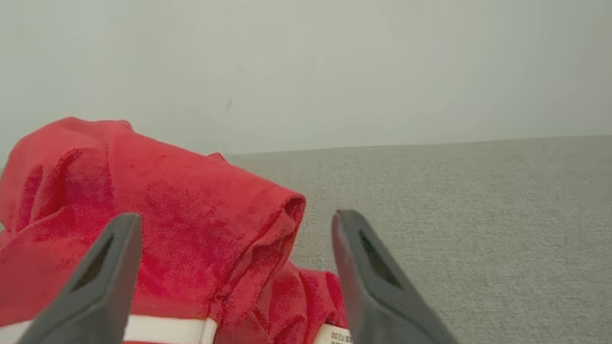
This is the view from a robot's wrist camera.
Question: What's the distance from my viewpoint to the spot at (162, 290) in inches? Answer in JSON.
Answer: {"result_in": 7.1}

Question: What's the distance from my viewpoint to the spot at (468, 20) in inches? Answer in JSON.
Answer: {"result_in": 23.2}

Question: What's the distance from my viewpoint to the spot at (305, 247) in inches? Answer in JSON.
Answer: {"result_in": 12.1}

